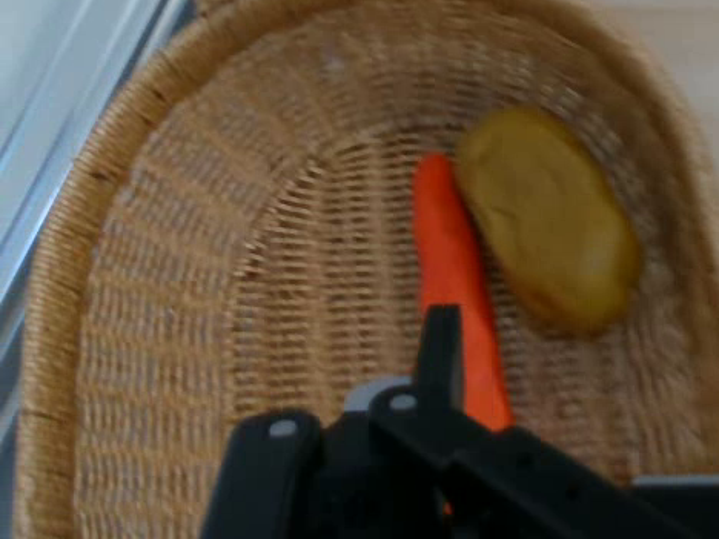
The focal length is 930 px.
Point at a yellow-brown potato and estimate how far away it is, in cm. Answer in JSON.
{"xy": [555, 224], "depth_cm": 33.2}
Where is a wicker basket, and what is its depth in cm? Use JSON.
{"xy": [223, 277], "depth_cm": 41.3}
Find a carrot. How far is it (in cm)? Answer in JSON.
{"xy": [452, 278], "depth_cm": 35.3}
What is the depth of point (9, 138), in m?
0.491
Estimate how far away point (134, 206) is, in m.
0.393
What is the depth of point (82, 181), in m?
0.369
